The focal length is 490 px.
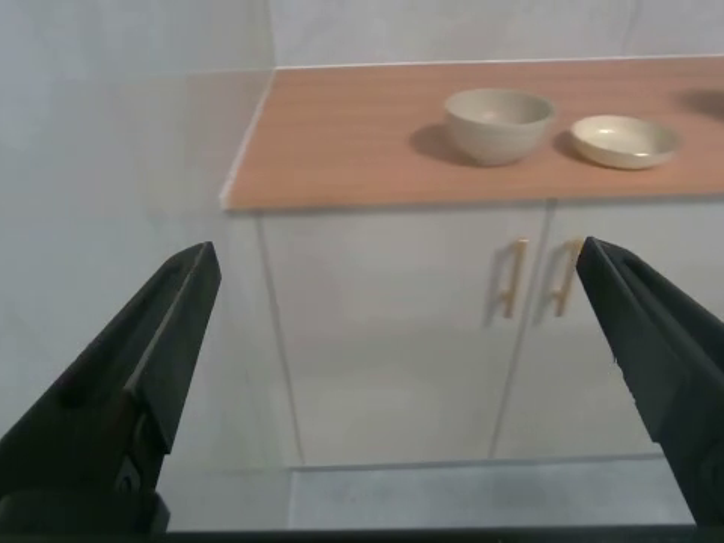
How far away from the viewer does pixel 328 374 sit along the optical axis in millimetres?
823

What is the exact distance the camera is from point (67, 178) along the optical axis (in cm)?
29.0

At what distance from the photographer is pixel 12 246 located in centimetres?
24.4

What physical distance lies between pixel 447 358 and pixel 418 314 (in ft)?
0.39

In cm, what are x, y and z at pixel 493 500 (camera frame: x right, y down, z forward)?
(28.9, 50.0, 106.2)

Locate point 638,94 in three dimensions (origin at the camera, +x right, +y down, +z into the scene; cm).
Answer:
(50.3, -32.2, 88.4)

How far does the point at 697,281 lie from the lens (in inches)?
28.88

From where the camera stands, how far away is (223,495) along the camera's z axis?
0.58m

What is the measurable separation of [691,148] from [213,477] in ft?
2.52

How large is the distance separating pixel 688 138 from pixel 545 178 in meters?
0.29

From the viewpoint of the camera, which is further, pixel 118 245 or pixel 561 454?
pixel 561 454

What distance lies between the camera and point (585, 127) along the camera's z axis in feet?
2.32

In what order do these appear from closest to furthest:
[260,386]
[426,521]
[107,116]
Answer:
[107,116], [260,386], [426,521]

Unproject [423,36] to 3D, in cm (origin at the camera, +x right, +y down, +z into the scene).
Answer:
(12.9, -49.2, 102.9)

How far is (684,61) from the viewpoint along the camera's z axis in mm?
1064

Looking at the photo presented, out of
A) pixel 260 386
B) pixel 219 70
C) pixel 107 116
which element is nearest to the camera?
pixel 107 116

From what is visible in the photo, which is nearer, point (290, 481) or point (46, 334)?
point (46, 334)

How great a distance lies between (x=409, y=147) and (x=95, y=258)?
1.549ft

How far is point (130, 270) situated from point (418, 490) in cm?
92.5

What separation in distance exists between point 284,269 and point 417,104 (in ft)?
1.28

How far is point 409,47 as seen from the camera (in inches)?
41.00

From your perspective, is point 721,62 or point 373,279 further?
point 721,62

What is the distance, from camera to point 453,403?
2.944 feet
